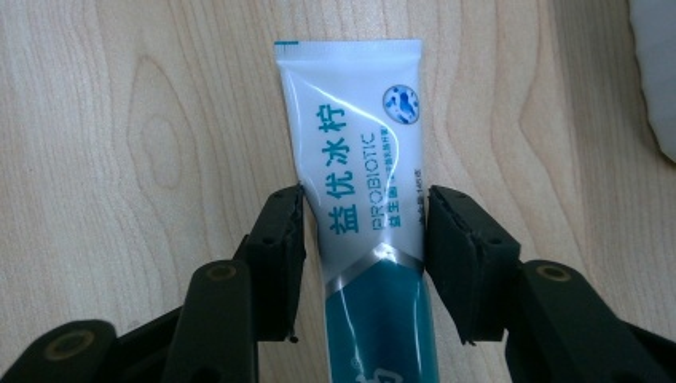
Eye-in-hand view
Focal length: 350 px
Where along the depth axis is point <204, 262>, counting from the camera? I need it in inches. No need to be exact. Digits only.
5

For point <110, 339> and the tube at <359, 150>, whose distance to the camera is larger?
tube at <359, 150>

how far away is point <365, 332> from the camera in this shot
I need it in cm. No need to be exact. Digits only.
8

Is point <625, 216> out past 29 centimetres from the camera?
No.

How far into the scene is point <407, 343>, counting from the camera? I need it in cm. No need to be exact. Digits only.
8

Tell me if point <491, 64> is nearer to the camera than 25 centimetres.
Yes.

